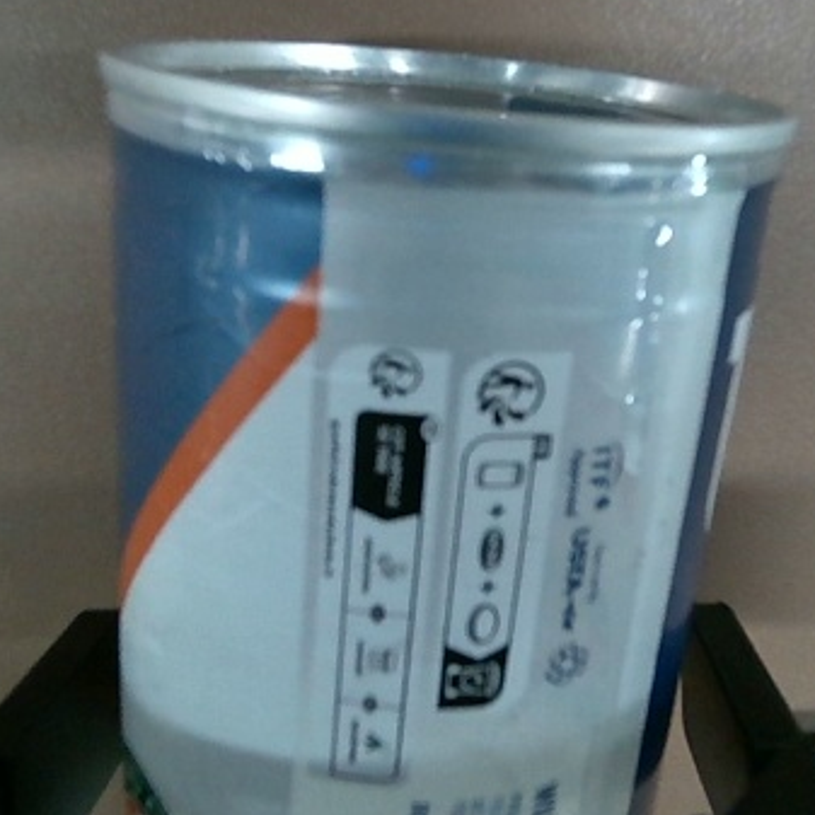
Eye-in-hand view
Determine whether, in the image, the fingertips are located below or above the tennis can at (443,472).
below
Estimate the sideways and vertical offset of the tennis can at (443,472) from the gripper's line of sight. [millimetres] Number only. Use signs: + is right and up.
(+8, +49)
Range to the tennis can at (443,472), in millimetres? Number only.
93
